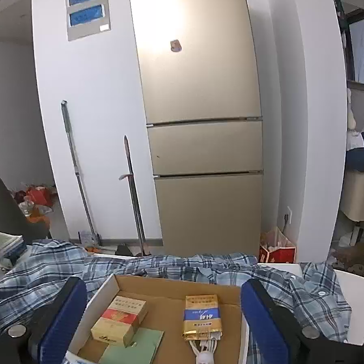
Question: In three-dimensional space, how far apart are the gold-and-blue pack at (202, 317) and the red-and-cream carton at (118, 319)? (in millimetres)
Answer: 127

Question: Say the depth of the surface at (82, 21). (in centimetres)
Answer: 140.8

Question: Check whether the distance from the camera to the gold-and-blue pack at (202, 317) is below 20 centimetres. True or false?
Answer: false

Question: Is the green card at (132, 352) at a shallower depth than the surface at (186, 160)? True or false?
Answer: true

